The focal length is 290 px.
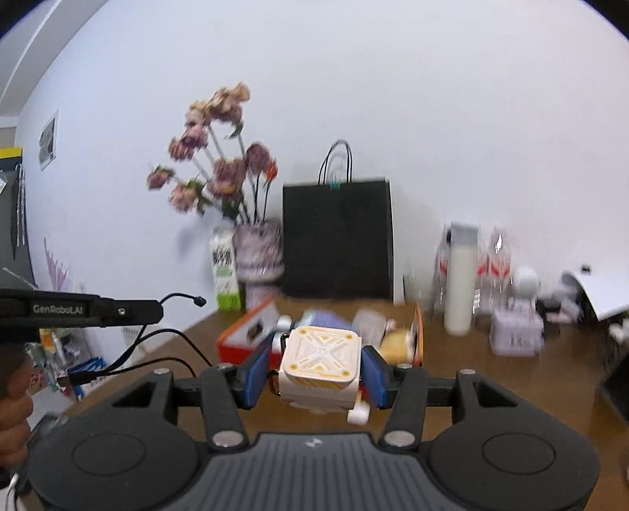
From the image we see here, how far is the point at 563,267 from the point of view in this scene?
0.556 meters

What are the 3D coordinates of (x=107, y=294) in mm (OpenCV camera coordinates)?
(-1029, 56, 1176)

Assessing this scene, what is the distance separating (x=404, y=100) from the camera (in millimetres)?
587

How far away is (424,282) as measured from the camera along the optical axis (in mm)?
688

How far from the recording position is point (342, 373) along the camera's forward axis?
114 millimetres

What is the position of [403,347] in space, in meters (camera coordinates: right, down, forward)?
(0.134, 0.099, 0.429)

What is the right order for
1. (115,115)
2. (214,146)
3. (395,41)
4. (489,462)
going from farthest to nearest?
(115,115) → (214,146) → (395,41) → (489,462)

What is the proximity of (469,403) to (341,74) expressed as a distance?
78.8cm

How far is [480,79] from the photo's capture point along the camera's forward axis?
0.501m

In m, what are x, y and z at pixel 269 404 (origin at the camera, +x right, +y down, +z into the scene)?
(-0.068, 0.178, 0.402)

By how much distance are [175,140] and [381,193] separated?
20.05 inches

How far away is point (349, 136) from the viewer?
0.660m

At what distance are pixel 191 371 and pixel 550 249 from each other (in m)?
0.860

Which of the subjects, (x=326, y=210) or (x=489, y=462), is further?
(x=326, y=210)

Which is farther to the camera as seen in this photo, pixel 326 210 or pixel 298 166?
pixel 298 166

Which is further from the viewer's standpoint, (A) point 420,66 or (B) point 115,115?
(B) point 115,115

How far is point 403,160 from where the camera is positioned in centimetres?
63.7

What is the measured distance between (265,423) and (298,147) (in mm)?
645

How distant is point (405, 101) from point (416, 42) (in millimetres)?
185

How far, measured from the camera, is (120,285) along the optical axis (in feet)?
3.650

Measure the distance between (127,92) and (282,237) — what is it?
3.226 feet

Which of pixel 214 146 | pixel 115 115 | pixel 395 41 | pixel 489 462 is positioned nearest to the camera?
pixel 489 462

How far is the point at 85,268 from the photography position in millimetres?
1200
